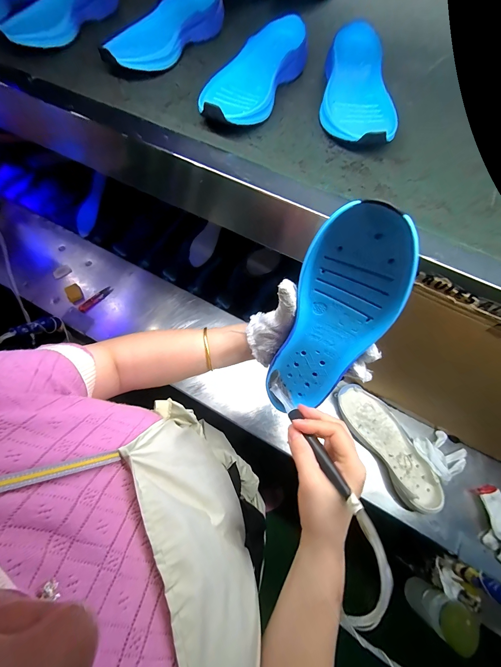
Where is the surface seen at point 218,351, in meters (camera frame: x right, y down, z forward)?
(-0.042, 0.023, 0.352)

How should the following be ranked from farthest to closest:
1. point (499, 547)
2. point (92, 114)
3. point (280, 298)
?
point (499, 547) → point (92, 114) → point (280, 298)

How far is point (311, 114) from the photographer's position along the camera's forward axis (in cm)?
40.1

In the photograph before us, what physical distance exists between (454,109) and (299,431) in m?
0.525

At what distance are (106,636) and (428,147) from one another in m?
0.583

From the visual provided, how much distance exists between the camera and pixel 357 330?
0.270 meters

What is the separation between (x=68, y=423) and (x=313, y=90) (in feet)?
1.835

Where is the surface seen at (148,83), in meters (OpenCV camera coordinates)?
(-0.162, -0.398, 0.433)

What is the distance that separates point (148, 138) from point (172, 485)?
426 millimetres

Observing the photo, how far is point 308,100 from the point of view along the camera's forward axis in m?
0.421

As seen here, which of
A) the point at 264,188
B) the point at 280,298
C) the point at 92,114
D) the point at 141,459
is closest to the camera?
the point at 141,459

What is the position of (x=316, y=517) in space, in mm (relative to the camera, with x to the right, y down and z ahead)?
(59, 164, 243)

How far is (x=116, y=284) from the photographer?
2.585ft

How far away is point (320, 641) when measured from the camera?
22.7 cm

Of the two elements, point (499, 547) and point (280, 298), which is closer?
point (280, 298)

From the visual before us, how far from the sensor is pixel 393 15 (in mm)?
524

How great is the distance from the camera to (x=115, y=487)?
206 mm

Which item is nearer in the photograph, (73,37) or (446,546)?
(73,37)

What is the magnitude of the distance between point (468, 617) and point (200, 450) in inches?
26.74

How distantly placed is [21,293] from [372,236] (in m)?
0.952

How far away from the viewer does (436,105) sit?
41.5cm

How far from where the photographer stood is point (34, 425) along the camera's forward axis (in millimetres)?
190

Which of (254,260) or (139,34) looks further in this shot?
(254,260)
